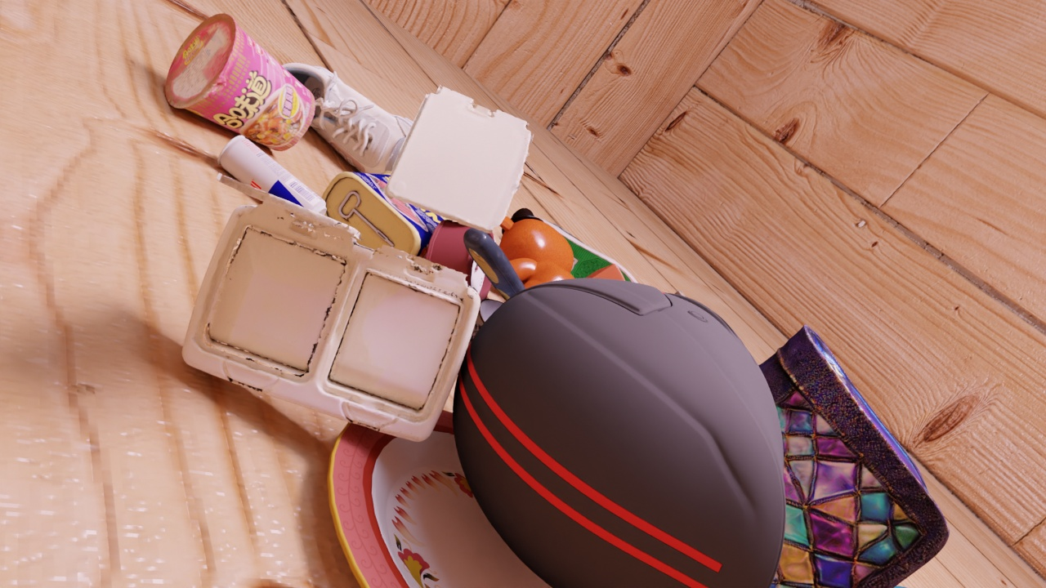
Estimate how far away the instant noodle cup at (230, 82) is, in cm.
71.5
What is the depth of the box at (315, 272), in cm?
37.4
